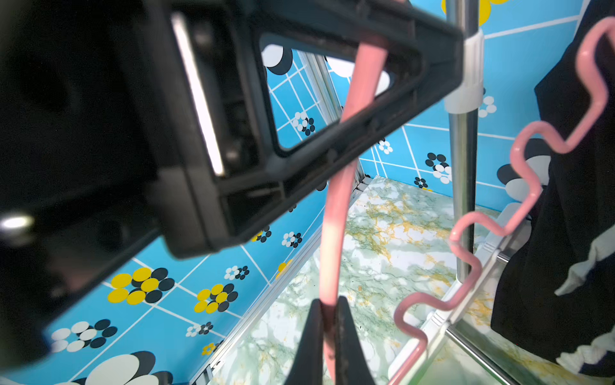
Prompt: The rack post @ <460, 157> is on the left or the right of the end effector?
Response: right

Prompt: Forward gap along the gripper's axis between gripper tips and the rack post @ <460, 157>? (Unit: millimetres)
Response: 140 millimetres

